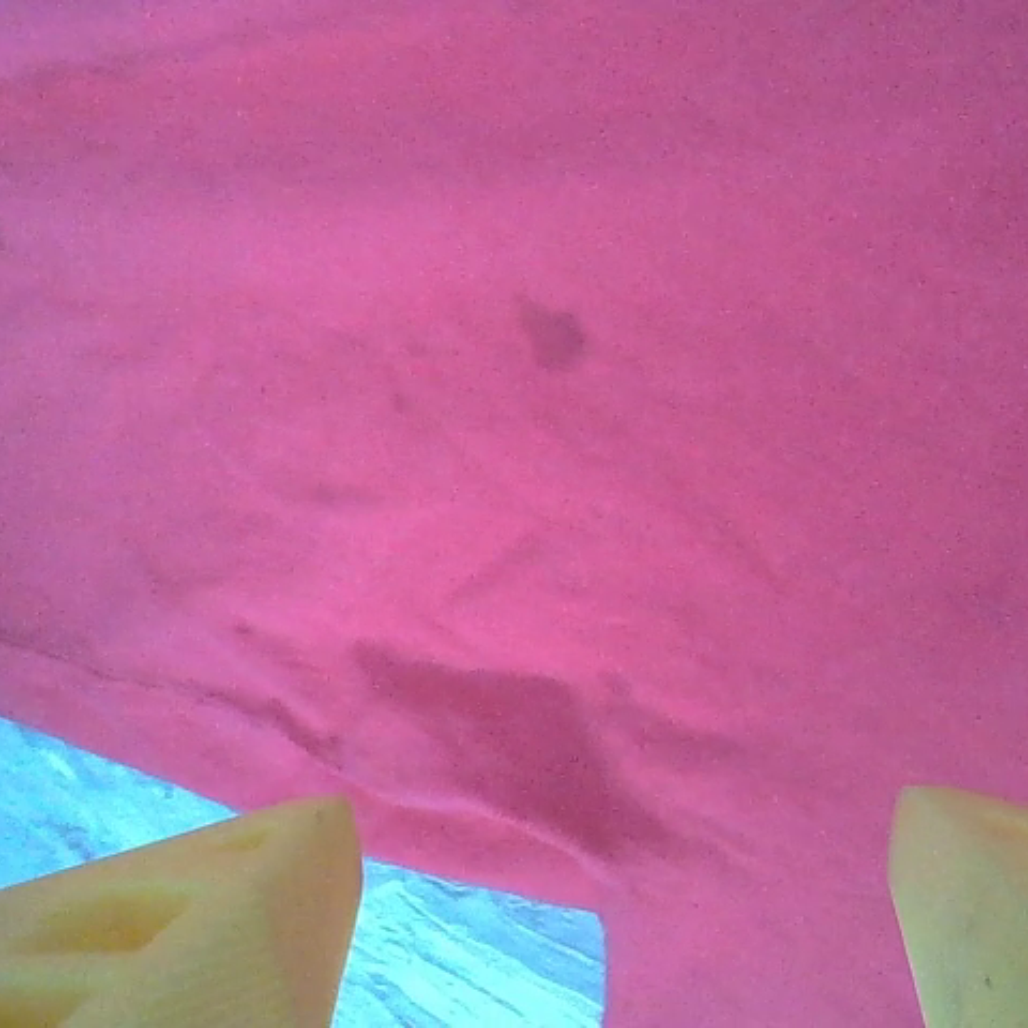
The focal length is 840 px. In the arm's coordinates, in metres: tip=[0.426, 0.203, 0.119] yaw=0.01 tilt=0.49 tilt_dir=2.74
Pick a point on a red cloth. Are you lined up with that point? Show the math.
Red cloth: at (615, 440)
Spot straight below the gripper: (826, 571)
Gap right in the image: about -0.049 m
Gap up in the image: about 0.025 m
Image right, in the arm's axes = (cos(yaw), sin(yaw)) = (cos(0.01), sin(0.01)) = (1.000, 0.010)
Image up, in the arm's axes = (-sin(yaw), cos(yaw)) = (-0.010, 1.000)
Move = gap right * image right + gap up * image up = -0.049 * (1.000, 0.010) + 0.025 * (-0.010, 1.000) = (-0.049, 0.025) m
New position = tip + move = (0.426, 0.203) + (-0.049, 0.025) = (0.377, 0.228) m
Distance to move = sqrt((-0.049)^2 + 0.025^2) = 0.055 m
Lined up (within 0.02 m)? 0.055 >= 0.02, so no
